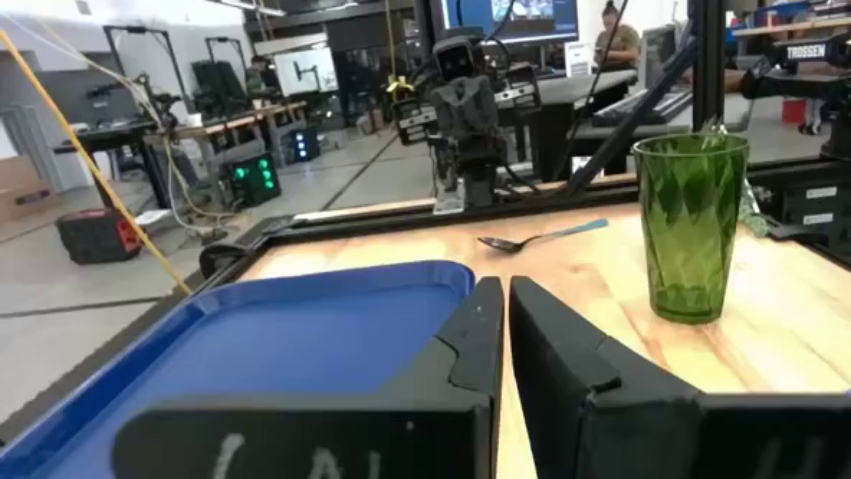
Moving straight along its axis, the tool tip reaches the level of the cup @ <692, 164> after 25.6 cm.
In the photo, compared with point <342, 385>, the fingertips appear higher.
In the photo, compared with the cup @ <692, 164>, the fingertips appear lower.
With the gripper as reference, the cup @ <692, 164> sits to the right.
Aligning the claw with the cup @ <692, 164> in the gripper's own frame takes 16.5 cm to the right and 2.3 cm down.
